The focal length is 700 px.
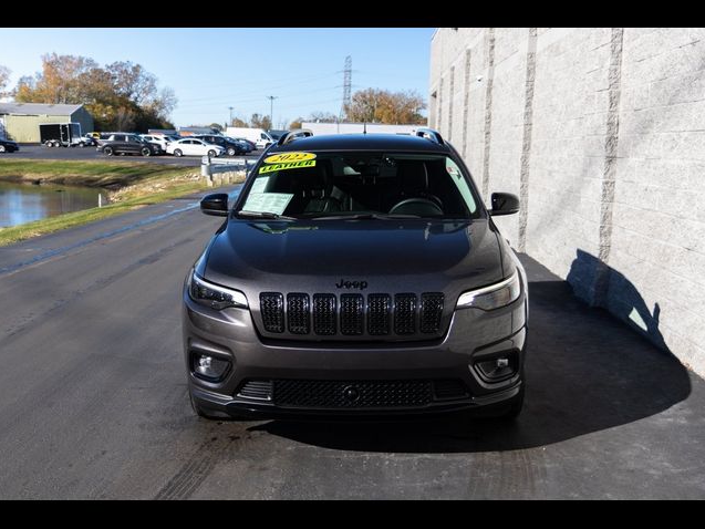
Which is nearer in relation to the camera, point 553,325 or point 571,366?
point 571,366

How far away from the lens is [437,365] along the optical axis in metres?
3.56

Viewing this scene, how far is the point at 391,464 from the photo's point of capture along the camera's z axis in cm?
386

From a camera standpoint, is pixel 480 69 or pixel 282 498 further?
pixel 480 69

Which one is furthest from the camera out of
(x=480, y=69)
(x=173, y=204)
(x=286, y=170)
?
(x=173, y=204)

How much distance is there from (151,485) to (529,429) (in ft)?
7.39

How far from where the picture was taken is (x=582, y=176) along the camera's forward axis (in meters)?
8.05

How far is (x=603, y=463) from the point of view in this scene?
3.87m

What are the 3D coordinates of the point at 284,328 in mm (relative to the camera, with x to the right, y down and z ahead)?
(-353, 333, 3636)

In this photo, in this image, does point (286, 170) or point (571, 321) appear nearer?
point (286, 170)

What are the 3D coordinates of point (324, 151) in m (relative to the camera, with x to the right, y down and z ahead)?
(-0.22, -0.91, 5.56)

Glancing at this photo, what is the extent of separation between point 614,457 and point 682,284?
2.19 metres

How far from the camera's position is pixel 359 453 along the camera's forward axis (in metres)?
4.01

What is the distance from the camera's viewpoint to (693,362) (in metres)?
5.36

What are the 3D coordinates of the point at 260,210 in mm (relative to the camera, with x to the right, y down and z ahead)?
(-662, -387, 5011)

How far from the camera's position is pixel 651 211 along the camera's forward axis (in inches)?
245

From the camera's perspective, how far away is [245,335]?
364cm

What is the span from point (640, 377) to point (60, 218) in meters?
16.1

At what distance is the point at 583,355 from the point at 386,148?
2.38m

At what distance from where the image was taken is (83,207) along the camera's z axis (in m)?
28.9

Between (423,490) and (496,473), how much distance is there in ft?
1.51

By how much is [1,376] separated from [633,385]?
475cm

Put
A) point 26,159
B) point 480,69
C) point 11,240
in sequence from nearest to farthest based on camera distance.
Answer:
point 11,240 < point 480,69 < point 26,159
